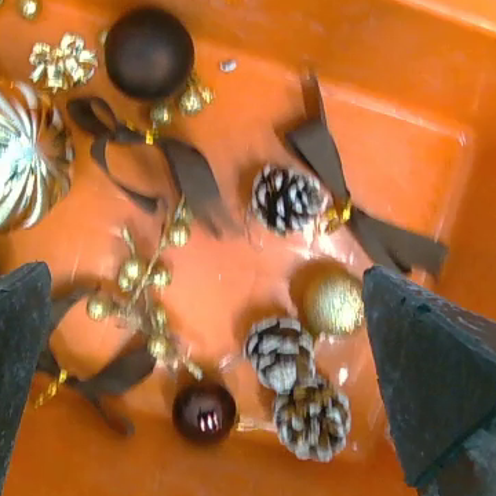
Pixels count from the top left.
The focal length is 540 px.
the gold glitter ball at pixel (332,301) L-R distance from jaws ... Right by 0.068m
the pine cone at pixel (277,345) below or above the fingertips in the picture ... Below
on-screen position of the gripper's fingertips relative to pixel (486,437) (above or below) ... Above
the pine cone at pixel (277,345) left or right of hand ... Right
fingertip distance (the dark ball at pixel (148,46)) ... 0.151m
